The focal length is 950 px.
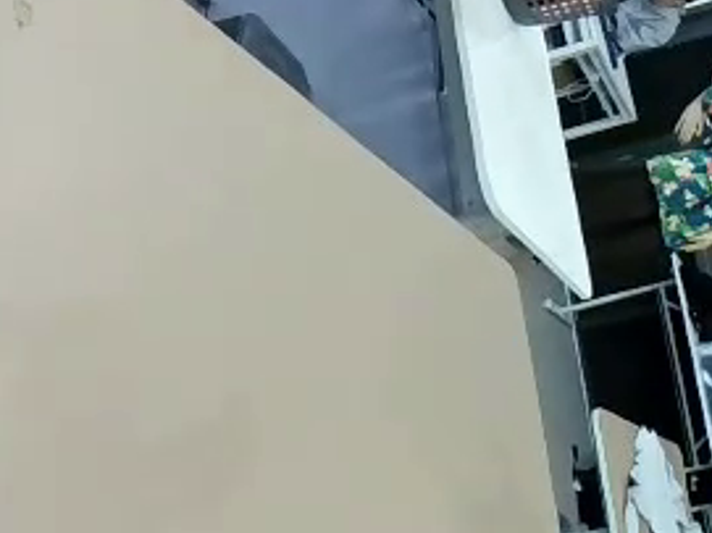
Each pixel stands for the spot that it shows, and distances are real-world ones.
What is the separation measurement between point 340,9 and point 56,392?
2640 millimetres

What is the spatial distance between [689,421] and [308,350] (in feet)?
11.90

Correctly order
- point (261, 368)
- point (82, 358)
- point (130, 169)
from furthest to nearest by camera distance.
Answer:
point (261, 368) > point (130, 169) > point (82, 358)

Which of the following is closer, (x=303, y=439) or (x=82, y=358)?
(x=82, y=358)

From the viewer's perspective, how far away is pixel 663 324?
4.33 metres

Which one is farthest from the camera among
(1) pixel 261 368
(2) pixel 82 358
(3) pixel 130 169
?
(1) pixel 261 368

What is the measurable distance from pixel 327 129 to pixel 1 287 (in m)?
0.45

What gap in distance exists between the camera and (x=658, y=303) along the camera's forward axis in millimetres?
4364

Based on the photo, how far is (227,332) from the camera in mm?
645

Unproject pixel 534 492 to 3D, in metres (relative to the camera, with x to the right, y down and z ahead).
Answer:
(0.220, 0.282, 1.153)

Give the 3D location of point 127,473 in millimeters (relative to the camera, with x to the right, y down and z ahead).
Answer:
(-131, 113, 519)

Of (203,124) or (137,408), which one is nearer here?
(137,408)

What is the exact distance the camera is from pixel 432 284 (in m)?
1.02

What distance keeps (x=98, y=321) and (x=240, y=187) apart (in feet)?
0.68

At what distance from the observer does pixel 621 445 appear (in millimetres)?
2130

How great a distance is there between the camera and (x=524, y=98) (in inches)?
62.95

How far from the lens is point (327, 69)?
279.2 cm

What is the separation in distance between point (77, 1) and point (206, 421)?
10.96 inches

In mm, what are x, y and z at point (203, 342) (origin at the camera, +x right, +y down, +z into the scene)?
(-100, 48, 620)

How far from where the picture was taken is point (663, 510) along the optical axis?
2.33 m

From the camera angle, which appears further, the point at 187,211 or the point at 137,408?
the point at 187,211

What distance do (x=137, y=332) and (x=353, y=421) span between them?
0.27 m

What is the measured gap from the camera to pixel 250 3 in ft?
8.12
